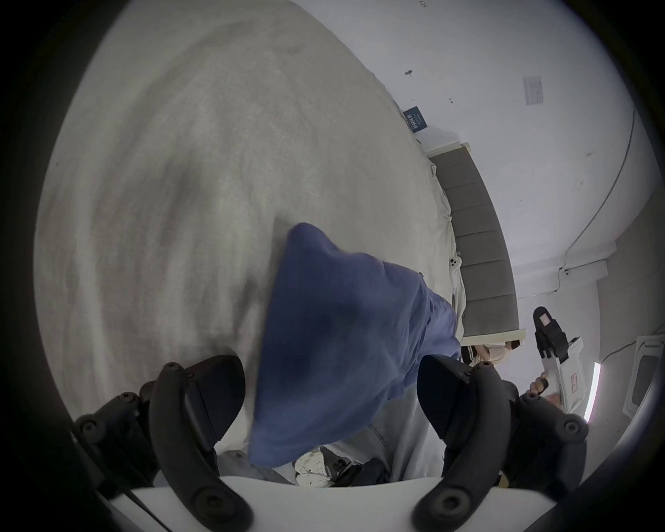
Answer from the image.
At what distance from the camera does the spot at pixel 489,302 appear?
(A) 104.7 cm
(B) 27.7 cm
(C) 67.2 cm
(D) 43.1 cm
(C)
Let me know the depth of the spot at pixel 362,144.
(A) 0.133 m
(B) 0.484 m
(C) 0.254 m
(C)
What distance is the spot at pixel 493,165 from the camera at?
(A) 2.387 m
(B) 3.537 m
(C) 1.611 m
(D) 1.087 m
(D)
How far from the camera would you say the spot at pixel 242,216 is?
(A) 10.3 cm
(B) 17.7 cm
(A)
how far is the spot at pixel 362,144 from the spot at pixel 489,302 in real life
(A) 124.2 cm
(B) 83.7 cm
(B)
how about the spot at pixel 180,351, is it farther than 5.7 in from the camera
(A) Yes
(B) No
(B)
